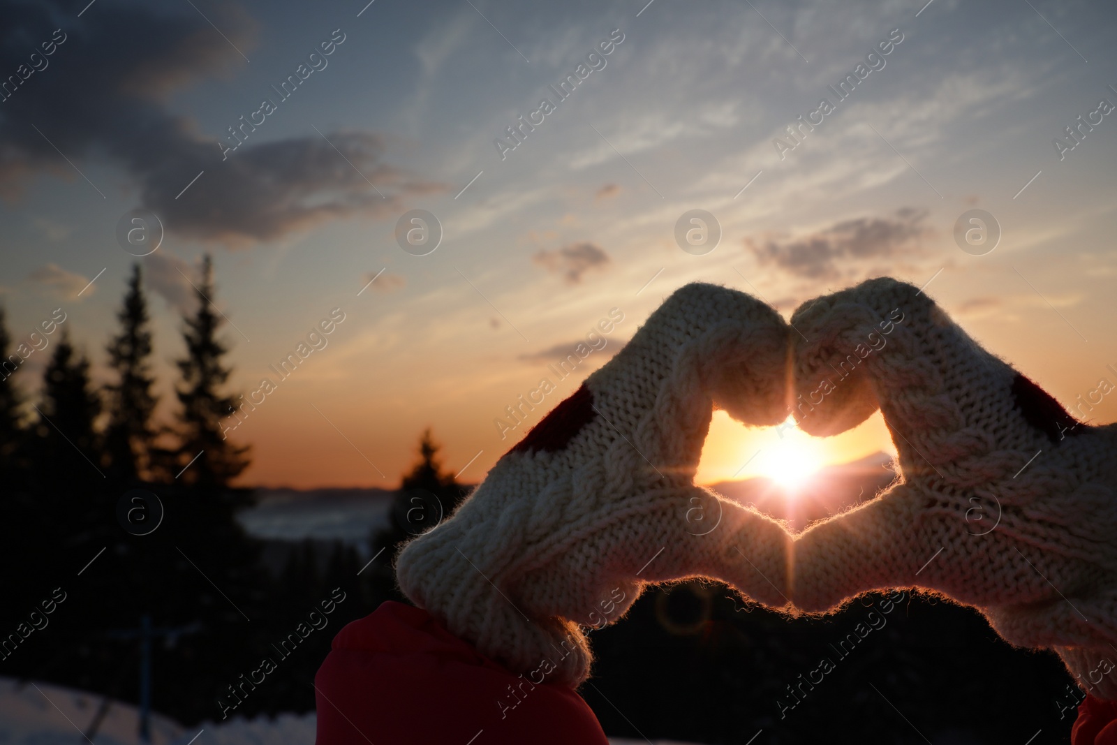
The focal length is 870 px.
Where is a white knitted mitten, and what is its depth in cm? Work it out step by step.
Location: (614, 495)
Opposite edges: (466, 639), (785, 324)
Size in the image = √((785 − 466)² + (639 − 324)²) = 448 px
Actual size ≈ 21.0 cm
Depth = focal length × actual size / size in the image = 870 × 21.0 / 448 = 40.8 cm
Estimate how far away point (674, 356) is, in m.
0.407
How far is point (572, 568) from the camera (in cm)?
40.7
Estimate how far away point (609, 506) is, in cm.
40.4
